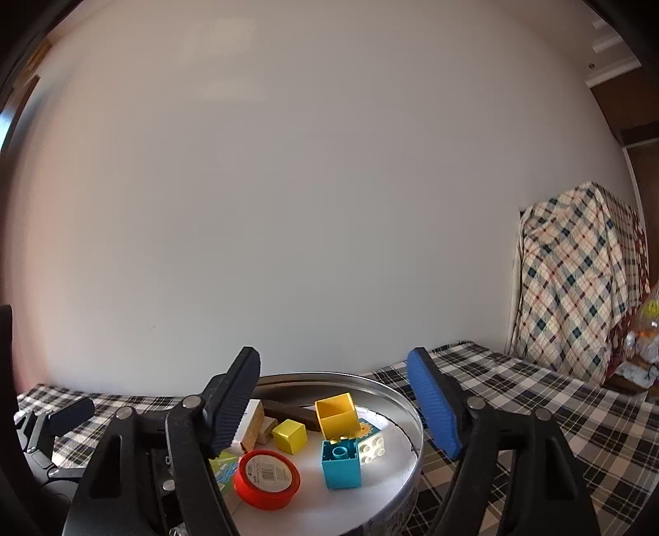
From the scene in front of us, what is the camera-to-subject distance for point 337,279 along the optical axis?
429 millimetres

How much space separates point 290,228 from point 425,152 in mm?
325

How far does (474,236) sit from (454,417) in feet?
1.741

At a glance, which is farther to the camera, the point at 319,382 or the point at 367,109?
the point at 367,109

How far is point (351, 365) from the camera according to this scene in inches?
17.30

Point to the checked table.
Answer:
(566, 407)

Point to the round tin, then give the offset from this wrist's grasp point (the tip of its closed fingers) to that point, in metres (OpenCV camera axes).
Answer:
(406, 406), offset (0.067, 0.075, 0.076)

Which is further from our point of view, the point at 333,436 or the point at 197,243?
the point at 197,243

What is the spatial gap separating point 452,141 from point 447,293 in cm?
34.9

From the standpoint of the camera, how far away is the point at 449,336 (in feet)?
1.599

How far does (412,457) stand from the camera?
182 mm

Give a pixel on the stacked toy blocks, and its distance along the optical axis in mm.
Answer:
(341, 443), 175 mm

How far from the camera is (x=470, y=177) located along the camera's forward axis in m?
0.483

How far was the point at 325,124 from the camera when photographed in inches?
16.00

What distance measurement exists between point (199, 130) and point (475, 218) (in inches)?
23.49

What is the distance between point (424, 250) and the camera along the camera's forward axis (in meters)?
0.463

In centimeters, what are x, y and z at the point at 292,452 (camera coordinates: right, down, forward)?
(-4.0, 17.3, 21.7)

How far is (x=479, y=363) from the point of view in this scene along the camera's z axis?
374 millimetres

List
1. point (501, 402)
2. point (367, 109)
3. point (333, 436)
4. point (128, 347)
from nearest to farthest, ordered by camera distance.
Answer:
point (333, 436) < point (501, 402) < point (128, 347) < point (367, 109)

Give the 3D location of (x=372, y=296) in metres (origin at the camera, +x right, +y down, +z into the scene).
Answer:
(0.072, 0.023, 0.444)
